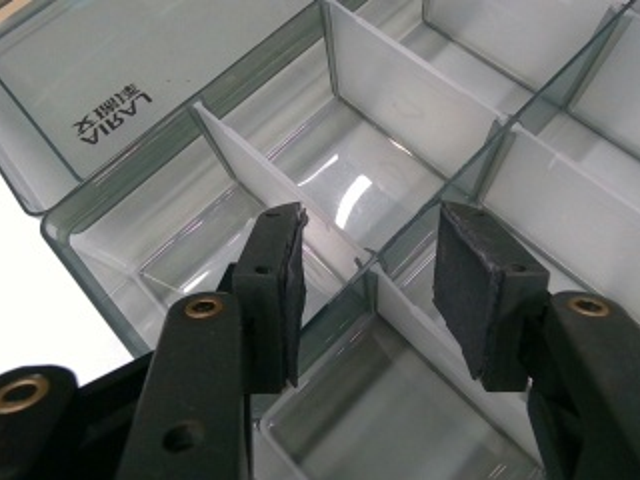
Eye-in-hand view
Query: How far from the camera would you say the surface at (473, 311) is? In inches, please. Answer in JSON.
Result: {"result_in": 3.0}
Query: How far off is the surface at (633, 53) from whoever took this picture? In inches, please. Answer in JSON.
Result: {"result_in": 4.5}
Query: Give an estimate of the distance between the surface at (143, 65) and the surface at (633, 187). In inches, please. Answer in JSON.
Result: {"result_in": 7.3}
